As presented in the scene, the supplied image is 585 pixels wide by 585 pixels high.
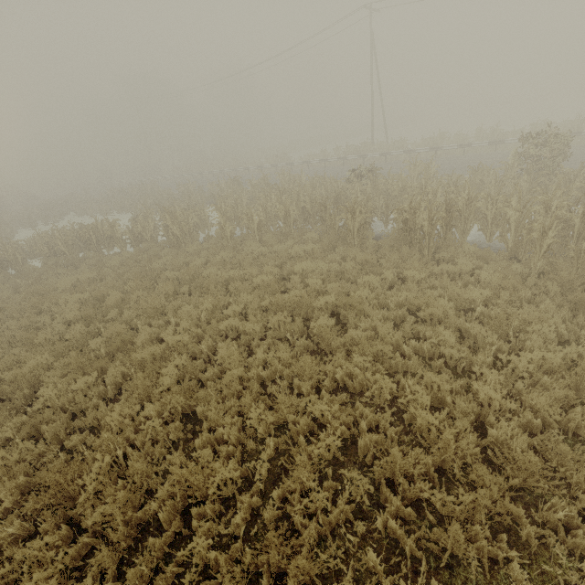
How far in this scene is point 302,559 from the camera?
10.5 ft

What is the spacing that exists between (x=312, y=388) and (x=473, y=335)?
11.5 feet

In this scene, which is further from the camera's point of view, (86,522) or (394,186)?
(394,186)

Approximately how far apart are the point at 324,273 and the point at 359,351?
12.8 feet

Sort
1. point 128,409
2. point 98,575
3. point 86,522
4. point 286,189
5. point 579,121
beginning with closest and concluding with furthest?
point 98,575 < point 86,522 < point 128,409 < point 286,189 < point 579,121

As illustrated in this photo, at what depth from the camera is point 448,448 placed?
3.98 metres

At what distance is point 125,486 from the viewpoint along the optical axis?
455cm

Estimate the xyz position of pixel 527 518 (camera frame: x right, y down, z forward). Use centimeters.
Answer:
(286, 275, 355)

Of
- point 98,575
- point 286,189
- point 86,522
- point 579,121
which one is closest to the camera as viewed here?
point 98,575

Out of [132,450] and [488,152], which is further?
[488,152]

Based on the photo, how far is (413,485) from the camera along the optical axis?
3758 millimetres

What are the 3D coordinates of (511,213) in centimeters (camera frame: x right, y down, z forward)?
(636, -230, 849)

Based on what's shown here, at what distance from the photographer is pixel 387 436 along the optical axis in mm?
4727

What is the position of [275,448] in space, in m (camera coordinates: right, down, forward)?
(-0.28, 2.59, 4.86)

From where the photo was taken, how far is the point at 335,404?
4.79 metres

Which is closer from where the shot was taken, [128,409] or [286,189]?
[128,409]

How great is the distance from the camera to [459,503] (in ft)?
11.5

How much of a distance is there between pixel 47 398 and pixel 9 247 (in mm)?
14161

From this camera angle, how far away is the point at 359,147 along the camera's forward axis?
28266mm
